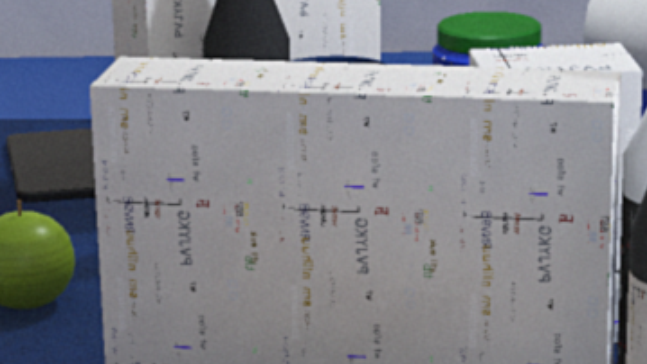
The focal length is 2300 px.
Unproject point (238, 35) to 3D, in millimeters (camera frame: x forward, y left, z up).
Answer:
(1548, 57, 99)

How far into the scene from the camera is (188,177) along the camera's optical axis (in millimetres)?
1289

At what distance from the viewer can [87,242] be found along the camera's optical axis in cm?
160.2

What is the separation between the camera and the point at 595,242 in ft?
4.125

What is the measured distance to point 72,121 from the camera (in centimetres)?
188.3

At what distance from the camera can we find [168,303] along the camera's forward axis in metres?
1.316

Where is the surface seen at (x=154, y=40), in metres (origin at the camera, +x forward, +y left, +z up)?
(1.598, 0.118, 0.098)

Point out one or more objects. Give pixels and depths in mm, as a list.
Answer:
- box (359, 236): 1282 mm
- phone (53, 164): 1745 mm

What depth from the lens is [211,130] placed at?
4.192 ft

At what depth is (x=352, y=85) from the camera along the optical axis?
50.05 inches

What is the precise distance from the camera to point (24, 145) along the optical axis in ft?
5.891
